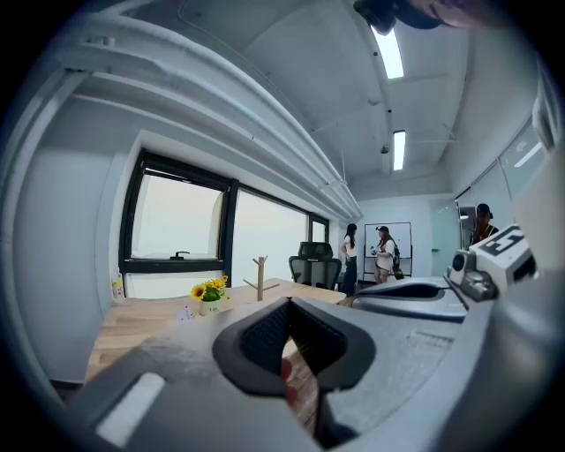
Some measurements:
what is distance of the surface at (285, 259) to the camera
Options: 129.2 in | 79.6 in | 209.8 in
79.6 in
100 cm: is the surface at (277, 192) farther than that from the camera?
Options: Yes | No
Yes
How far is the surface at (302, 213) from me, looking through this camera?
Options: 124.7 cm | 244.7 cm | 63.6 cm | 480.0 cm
244.7 cm
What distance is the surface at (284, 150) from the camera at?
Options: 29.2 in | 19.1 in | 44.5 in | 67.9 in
44.5 in
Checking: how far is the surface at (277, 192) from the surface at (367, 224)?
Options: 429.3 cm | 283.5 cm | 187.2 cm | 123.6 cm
283.5 cm
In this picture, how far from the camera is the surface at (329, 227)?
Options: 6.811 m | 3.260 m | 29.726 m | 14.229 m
3.260 m
